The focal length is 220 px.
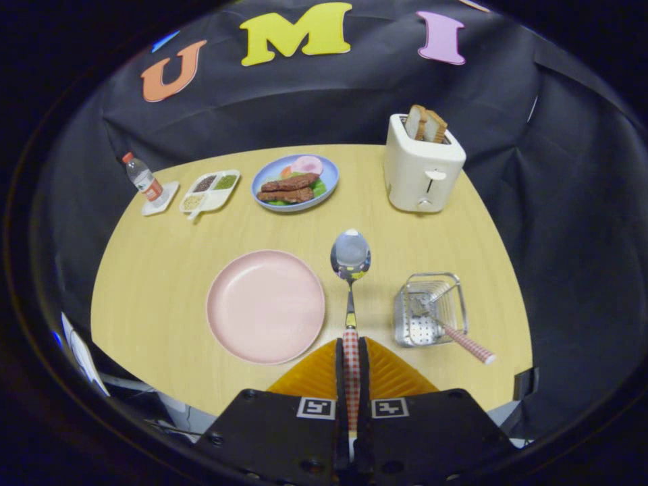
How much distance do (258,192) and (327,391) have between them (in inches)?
18.39

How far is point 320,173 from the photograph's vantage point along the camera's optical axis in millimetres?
500

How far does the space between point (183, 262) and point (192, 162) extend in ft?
1.63

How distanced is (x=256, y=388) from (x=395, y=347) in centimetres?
22.9

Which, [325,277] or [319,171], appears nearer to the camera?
[325,277]

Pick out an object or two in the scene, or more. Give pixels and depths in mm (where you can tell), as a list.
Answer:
- creased black cloth wall (561, 202)
- spoon (350, 260): 184 mm
- plate (266, 305): 331 mm
- fork (453, 331)
- holder (430, 310): 293 mm

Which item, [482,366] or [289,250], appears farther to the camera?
[289,250]

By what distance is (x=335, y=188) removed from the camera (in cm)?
48.6

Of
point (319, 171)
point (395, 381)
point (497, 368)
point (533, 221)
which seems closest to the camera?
point (395, 381)

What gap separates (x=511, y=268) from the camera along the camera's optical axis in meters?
0.32

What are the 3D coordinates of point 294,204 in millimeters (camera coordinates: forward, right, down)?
(436, -61, -88)

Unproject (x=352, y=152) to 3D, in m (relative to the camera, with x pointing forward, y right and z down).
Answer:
(0.570, 0.071, -0.296)

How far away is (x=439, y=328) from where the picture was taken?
272 mm

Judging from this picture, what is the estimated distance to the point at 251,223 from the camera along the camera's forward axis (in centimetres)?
44.6

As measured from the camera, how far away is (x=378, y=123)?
1.967 ft

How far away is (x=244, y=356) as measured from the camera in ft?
0.88

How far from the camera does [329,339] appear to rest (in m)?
0.29

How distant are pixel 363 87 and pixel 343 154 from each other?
0.27 metres
